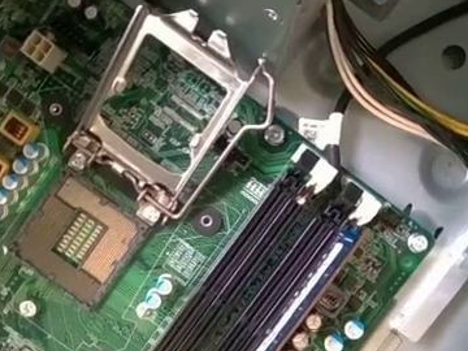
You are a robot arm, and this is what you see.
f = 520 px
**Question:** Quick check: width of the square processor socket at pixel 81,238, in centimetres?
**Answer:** 4.0 cm

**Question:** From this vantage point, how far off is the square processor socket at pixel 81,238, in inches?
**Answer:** 8.2 in

